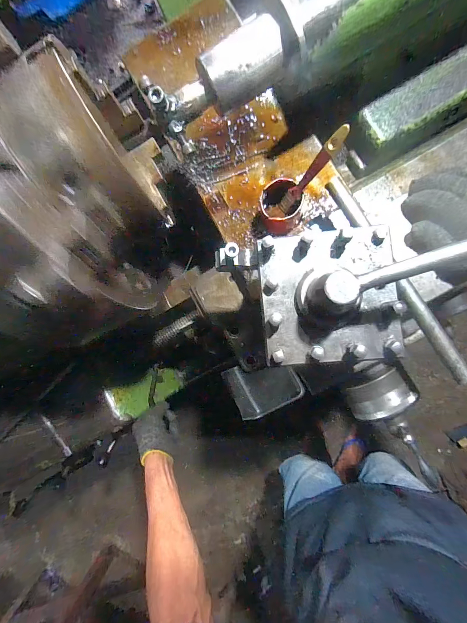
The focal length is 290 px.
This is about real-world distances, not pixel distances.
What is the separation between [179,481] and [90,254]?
1352 millimetres

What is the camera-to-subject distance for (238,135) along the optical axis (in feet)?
1.62

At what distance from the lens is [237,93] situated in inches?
13.98

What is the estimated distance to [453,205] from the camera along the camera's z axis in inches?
13.41

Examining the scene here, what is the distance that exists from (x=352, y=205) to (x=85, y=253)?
324mm

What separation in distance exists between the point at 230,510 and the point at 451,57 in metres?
1.58

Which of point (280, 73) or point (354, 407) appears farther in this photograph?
point (354, 407)

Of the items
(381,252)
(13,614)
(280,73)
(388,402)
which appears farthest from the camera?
(13,614)

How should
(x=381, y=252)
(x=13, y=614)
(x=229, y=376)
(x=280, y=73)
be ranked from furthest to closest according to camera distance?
1. (x=13, y=614)
2. (x=229, y=376)
3. (x=280, y=73)
4. (x=381, y=252)

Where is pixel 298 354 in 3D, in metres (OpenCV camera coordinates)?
(0.068, 0.046, 0.308)

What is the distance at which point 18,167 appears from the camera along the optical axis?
0.897 feet

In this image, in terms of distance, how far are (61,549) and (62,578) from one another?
0.12 metres

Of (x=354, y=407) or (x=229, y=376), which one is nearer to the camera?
(x=354, y=407)

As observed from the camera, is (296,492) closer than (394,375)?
No

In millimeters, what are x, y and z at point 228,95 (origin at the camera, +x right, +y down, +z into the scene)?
(-6, -260, 353)

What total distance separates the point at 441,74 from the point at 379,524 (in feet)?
2.36

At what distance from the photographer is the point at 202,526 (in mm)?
1292

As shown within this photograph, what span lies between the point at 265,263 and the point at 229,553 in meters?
1.43

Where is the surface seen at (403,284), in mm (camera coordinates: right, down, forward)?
(213, -34, 368)

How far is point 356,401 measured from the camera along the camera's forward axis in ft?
1.62

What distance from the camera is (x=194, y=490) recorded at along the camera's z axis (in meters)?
1.34

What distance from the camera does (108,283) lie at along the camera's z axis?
34.7 centimetres

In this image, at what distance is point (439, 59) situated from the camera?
0.46 m
